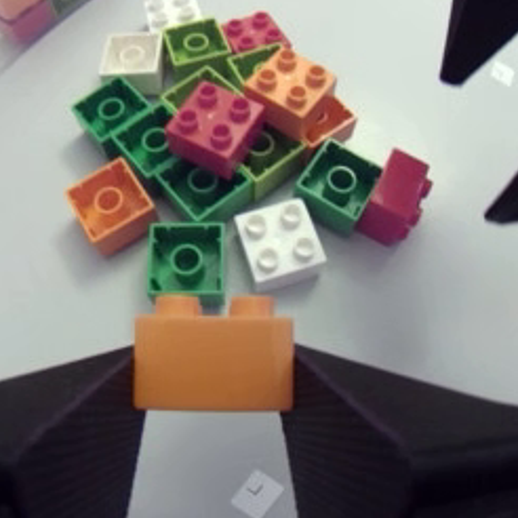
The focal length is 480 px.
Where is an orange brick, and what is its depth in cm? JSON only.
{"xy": [215, 352], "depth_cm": 9.3}
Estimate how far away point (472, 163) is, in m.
0.232
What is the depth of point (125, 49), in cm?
25.6
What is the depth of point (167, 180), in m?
0.218
